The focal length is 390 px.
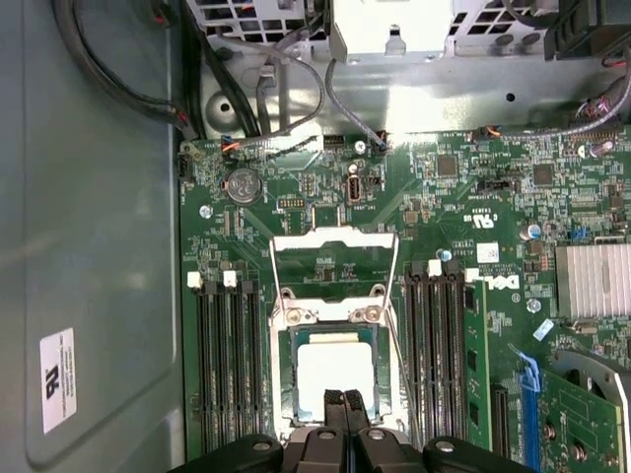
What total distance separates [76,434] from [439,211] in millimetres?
206

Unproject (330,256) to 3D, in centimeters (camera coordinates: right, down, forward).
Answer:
(1.0, 0.9, 23.5)

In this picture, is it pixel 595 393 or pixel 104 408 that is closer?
pixel 104 408

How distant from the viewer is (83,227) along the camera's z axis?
146 mm

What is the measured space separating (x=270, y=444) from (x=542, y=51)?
11.05 inches

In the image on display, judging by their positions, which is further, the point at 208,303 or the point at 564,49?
the point at 208,303

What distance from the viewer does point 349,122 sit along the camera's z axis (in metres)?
0.25

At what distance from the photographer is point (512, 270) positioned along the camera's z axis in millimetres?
234

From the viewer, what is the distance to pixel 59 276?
0.13m

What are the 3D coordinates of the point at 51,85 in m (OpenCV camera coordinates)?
(-0.089, -0.053, 0.131)

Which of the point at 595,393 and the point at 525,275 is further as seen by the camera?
the point at 525,275

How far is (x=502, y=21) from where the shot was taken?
0.752ft

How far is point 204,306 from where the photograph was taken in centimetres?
22.9

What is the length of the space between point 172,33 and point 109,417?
21.5 centimetres

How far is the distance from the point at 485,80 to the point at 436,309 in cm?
15.1

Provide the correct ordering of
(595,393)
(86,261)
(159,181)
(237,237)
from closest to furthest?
(86,261)
(595,393)
(159,181)
(237,237)

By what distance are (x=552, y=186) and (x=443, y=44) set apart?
0.13 metres

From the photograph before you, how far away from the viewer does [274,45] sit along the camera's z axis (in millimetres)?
245

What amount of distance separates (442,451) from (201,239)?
180 mm

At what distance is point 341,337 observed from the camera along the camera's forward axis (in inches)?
8.94

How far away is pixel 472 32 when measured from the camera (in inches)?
9.41

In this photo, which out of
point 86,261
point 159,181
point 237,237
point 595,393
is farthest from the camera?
point 237,237

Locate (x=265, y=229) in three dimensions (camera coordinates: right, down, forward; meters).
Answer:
(-0.029, -0.008, 0.236)
